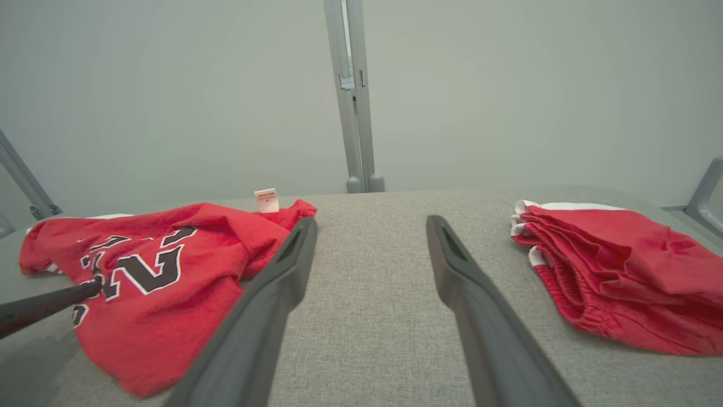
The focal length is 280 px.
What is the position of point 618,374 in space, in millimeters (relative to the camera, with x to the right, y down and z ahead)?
(168, 112, 172)

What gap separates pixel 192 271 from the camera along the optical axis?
0.22m

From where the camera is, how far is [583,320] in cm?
18.5

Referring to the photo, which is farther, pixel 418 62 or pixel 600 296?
pixel 418 62

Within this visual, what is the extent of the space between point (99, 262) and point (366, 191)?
52.8 cm

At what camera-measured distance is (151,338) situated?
7.35 inches

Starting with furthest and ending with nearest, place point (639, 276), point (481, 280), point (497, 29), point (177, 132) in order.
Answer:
point (177, 132), point (497, 29), point (639, 276), point (481, 280)

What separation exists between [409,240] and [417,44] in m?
0.44

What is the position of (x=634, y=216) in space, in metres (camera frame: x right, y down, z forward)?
(0.264, 0.015, 0.260)

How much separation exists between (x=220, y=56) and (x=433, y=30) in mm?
439

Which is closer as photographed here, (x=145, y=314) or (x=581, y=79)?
(x=145, y=314)

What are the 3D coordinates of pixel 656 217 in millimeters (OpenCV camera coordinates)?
(354, 19, 319)

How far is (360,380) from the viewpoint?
18.2 cm

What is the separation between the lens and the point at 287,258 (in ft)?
0.29

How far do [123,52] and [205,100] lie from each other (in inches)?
7.50

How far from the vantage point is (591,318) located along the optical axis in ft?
0.59

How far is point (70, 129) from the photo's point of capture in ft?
2.16

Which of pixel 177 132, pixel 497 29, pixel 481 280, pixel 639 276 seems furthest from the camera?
pixel 177 132

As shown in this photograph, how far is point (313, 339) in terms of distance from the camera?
0.683ft

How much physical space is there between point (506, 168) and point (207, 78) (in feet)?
2.31

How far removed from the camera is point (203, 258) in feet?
0.75

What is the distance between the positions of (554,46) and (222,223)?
66.2 cm

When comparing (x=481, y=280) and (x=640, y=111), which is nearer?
(x=481, y=280)
